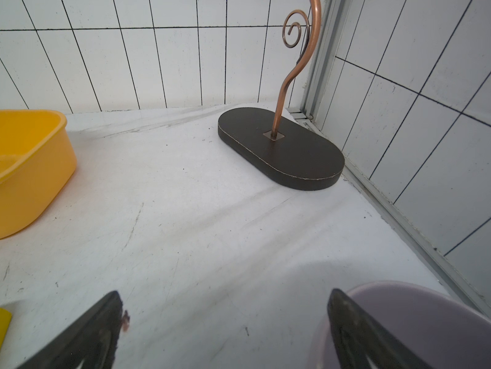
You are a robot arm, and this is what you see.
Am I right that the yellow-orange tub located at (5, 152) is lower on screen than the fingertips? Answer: no
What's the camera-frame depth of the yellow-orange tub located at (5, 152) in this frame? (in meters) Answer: approximately 0.296m
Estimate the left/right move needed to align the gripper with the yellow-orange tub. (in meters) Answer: 0.316m left
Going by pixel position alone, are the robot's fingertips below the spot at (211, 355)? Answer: no
